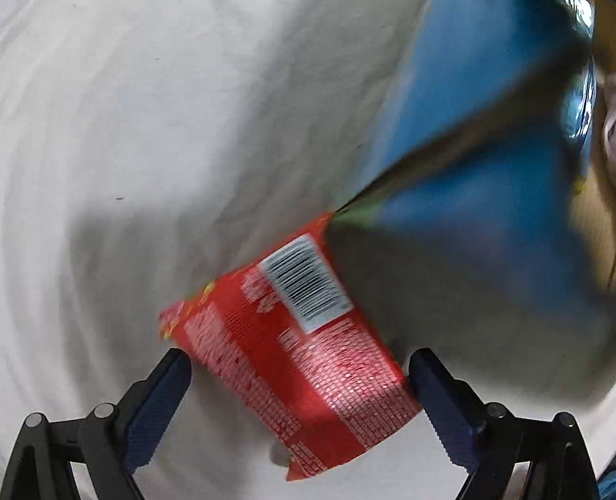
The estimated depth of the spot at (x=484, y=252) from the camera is ten centimetres.
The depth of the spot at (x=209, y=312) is nine centimetres.
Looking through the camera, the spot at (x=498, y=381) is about ten centimetres away.
